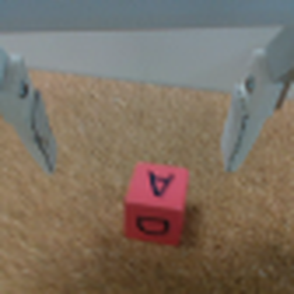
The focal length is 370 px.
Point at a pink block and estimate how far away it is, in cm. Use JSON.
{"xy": [155, 204], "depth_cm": 20.8}
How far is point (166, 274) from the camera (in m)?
0.212
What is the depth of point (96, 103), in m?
0.338
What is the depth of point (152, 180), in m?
0.221
